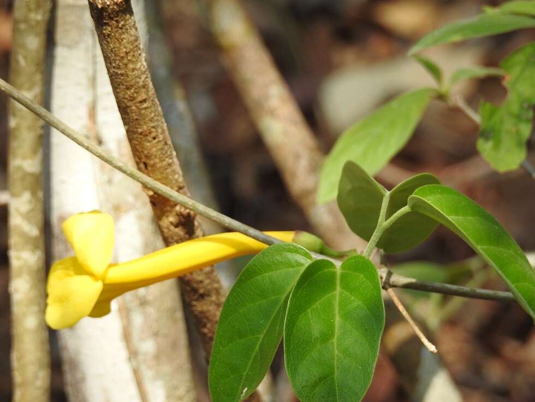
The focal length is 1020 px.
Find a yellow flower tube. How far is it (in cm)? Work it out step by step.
Location: (113, 281)
Edges: (47, 283), (294, 233)
Apparent size = sqrt((294 - 47)^2 + (283 - 233)^2) = 252 px
Real size ≈ 6.8 cm
Depth = focal length * real size / apparent size = 1020 * 6.8 / 252 = 27.5 cm
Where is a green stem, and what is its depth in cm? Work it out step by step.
Location: (378, 227)
Edges: (368, 257), (389, 192)
Apparent size = sqrt((389 - 368)^2 + (257 - 192)^2) = 68 px
Real size ≈ 1.8 cm
Depth = focal length * real size / apparent size = 1020 * 1.8 / 68 = 27.0 cm
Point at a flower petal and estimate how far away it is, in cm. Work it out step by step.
Location: (70, 293)
Edges: (60, 328), (77, 259)
Apparent size = sqrt((77 - 60)^2 + (328 - 259)^2) = 71 px
Real size ≈ 1.9 cm
Depth = focal length * real size / apparent size = 1020 * 1.9 / 71 = 27.3 cm
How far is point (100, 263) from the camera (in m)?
0.266
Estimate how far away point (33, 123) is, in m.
0.335
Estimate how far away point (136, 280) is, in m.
0.276
